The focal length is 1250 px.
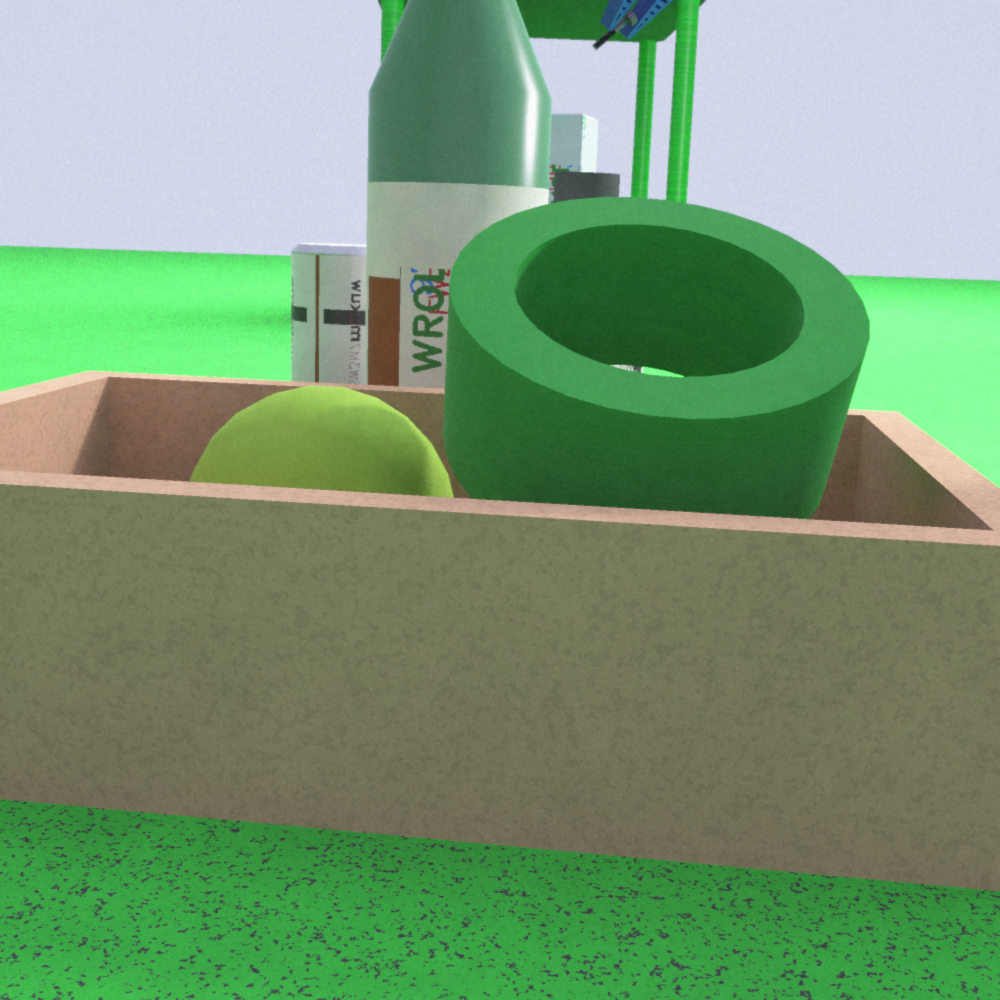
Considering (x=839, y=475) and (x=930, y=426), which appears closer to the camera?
(x=839, y=475)

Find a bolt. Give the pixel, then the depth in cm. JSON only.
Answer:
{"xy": [619, 26], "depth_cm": 70.5}

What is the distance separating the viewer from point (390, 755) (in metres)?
0.276

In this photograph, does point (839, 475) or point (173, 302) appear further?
point (173, 302)

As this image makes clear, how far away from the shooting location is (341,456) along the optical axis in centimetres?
34.9

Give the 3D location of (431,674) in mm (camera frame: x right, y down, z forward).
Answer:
(-15, 38, 271)

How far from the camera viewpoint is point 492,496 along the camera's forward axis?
0.323 metres

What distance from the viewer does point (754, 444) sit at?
294 millimetres

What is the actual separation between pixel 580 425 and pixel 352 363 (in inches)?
14.44

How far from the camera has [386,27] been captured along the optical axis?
5.221 ft

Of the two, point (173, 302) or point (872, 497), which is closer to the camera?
point (872, 497)

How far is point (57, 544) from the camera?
275 mm

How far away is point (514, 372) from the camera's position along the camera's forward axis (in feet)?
0.969

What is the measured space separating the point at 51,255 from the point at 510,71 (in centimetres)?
377.4

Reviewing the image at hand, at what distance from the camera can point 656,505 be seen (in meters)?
0.302

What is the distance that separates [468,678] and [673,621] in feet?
0.150

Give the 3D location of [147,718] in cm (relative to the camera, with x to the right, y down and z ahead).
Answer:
(-7.9, 4.9, 28.1)

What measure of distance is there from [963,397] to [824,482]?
0.856 m
